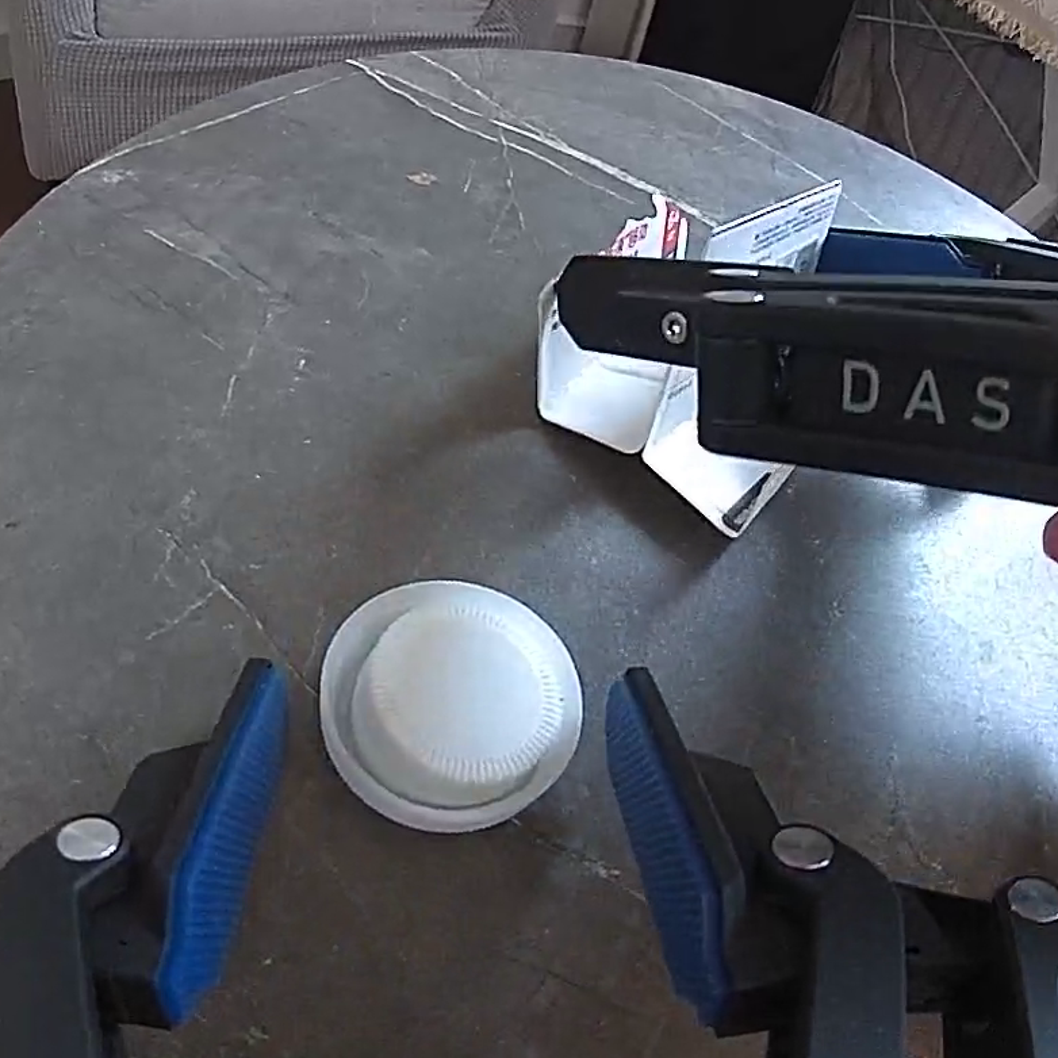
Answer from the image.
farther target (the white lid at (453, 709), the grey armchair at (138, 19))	grey armchair
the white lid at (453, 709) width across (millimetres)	41
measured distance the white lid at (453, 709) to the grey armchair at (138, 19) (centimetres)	92.2
